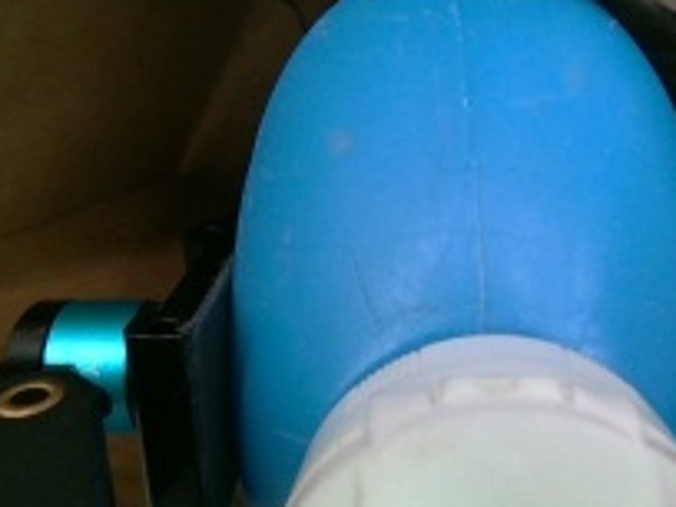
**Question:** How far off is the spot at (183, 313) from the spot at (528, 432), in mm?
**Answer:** 45

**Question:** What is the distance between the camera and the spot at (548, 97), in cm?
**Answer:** 9

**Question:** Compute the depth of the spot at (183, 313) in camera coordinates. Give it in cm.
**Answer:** 9

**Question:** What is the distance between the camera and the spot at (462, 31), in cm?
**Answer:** 9

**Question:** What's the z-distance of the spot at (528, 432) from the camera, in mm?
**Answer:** 61

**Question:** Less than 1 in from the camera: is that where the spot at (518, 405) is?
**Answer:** nope

